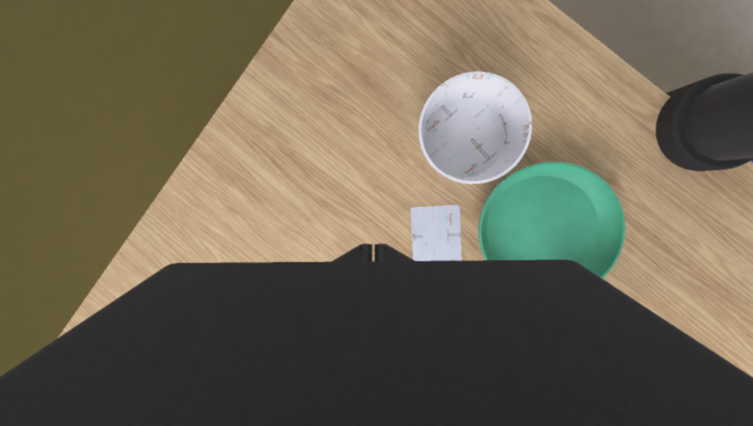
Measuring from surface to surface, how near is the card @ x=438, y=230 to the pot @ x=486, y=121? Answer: 2.8 cm
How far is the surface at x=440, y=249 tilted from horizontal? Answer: 0°
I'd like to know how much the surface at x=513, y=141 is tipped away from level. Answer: 83°
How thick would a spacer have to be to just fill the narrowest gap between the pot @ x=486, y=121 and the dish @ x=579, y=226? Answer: 1.1 cm
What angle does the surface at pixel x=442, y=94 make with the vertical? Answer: 8°
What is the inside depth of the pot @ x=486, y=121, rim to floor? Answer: 4.5 cm
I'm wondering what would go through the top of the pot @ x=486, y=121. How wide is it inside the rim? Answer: 9.7 cm
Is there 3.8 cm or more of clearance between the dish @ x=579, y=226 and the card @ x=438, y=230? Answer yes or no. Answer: no
